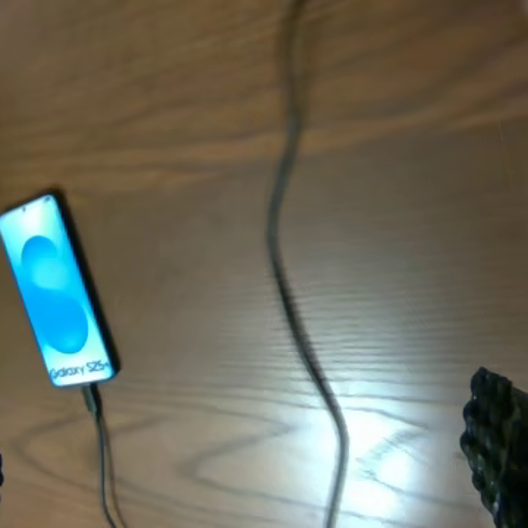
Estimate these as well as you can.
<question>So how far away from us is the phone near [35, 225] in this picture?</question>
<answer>38.3 centimeters</answer>
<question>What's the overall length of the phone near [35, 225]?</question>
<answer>15.7 centimeters</answer>
